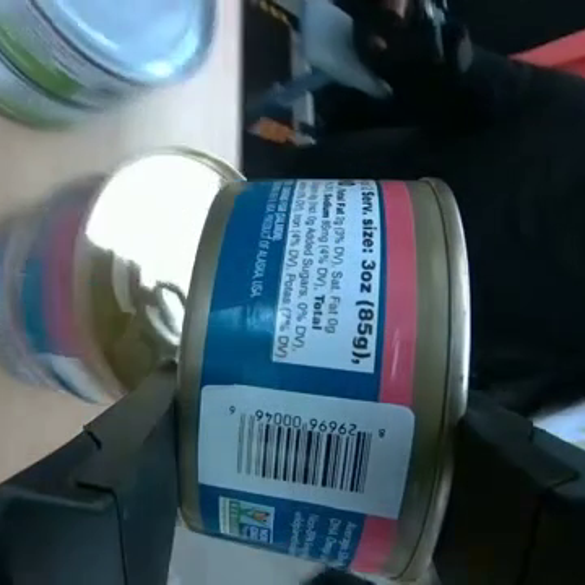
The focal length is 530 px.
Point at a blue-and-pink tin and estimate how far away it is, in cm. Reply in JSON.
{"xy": [319, 377], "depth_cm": 8.1}
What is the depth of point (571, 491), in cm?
5.7
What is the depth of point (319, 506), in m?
0.09
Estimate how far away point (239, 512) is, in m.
0.09
